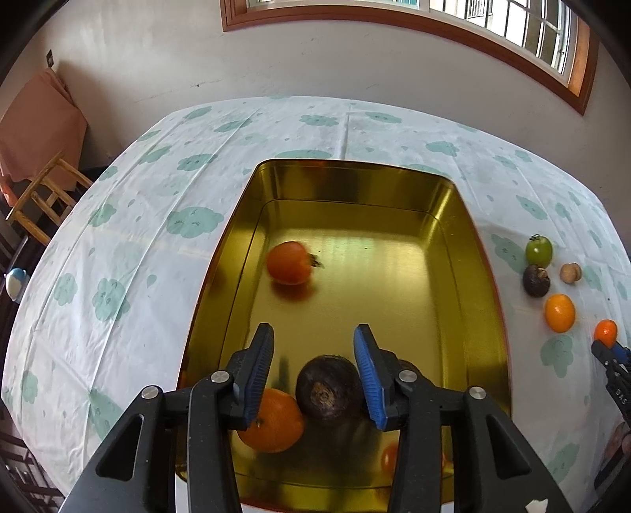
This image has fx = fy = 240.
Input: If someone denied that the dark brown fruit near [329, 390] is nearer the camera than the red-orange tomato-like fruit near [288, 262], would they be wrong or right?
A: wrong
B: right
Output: A
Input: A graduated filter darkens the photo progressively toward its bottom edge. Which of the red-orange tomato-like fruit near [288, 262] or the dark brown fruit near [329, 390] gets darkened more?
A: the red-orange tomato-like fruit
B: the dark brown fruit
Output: B
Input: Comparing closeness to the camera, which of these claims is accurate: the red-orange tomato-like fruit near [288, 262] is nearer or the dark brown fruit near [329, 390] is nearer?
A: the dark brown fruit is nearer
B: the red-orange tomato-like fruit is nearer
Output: A
